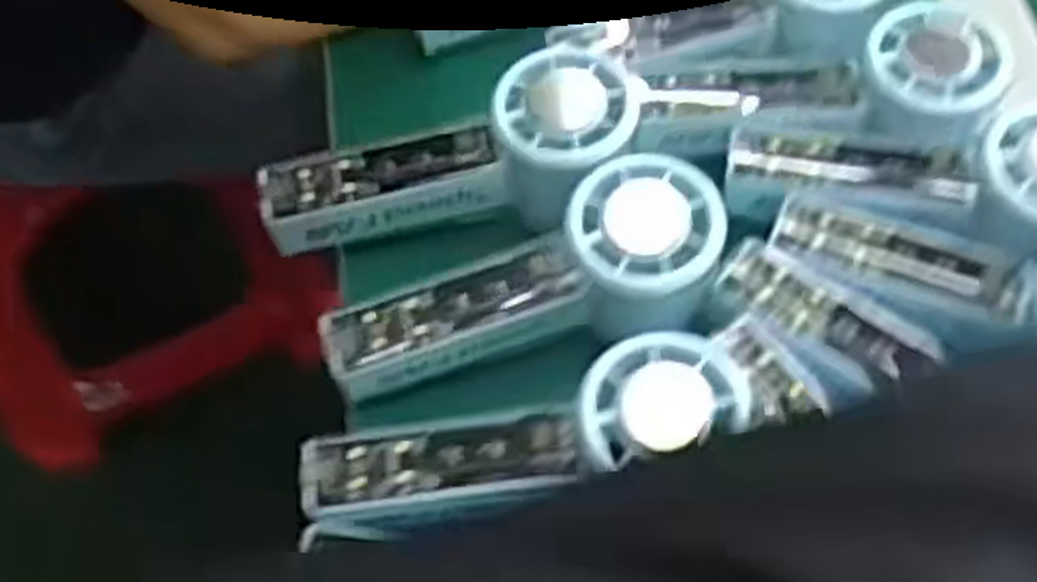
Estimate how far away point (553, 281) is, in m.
0.39
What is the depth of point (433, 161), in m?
0.41
